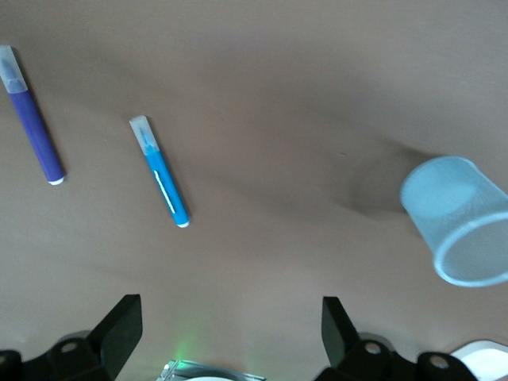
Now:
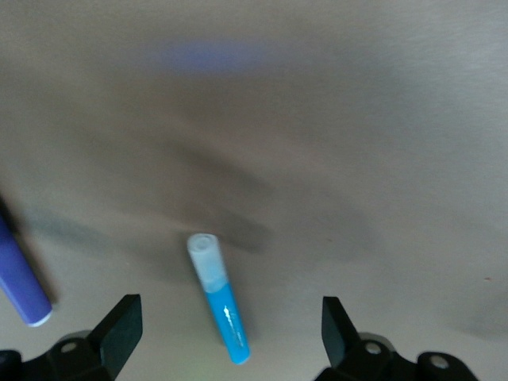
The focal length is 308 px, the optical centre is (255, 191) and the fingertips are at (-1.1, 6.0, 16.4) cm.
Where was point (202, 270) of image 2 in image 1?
[140, 137]
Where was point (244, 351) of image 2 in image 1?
[182, 215]
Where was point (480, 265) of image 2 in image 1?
[332, 141]
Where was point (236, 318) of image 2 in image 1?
[168, 182]
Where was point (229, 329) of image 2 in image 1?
[163, 190]
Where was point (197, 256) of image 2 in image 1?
[135, 127]
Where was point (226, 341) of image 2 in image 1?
[165, 201]
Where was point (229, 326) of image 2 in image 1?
[162, 187]
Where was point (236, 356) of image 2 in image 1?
[177, 219]
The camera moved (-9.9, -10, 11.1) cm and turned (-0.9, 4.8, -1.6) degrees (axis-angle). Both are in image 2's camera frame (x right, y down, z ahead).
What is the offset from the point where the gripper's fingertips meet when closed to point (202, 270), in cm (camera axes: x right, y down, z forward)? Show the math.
Match in image 1: (140, 137)
Lens distortion: small
With the camera's turn undone = (140, 137) rotated by (0.9, -4.8, 1.6) degrees = (111, 126)
Disparity in y = 126 - 270 = -144 px
Pixels from centre = 126 - 191 = -65 px
Depth = (focal length * move down - pixels from centre * move ahead) / disparity = (308 * (-10) - (-65) * 11.1) / (-144) = (-3080 - (-721.5)) / (-144) = -2358.5 / (-144) = 16.4 cm
Right of the camera = (x - centre x) * depth / focal length = (202 - 255) * 16.4 / 308 = -2.8 cm
Down from the camera = (y - centre y) * depth / focal length = (270 - 191) * 16.4 / 308 = 4.2 cm
From the fingertips = (right, down, depth) - fingertips = (-2.8, 4.2, 16.4) - (-1.1, 6.0, 16.4) = (-1.7, -1.8, 0.0) cm
Would closing now pinch that exact spot? maybe
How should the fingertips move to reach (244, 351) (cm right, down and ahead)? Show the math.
Match in image 1: (182, 215)
Lens distortion: small
With the camera's turn undone = (182, 215) rotated by (0.9, -4.8, 1.6) degrees = (154, 208)
Disparity in y = 208 - 351 = -143 px
Pixels from centre = 208 - 191 = 17 px
Depth = (focal length * move down - pixels from centre * move ahead) / disparity = (308 * (-10) - 17 * 11.1) / (-143) = (-3080 - 188.7) / (-143) = -3268.7 / (-143) = 22.9 cm
Right of the camera = (x - centre x) * depth / focal length = (244 - 255) * 22.9 / 308 = -0.8 cm
Down from the camera = (y - centre y) * depth / focal length = (351 - 191) * 22.9 / 308 = 11.9 cm
From the fingertips = (right, down, depth) - fingertips = (-0.8, 11.9, 22.9) - (-1.1, 6.0, 16.4) = (0.3, 5.9, 6.5) cm
Would closing now pinch that exact spot? no
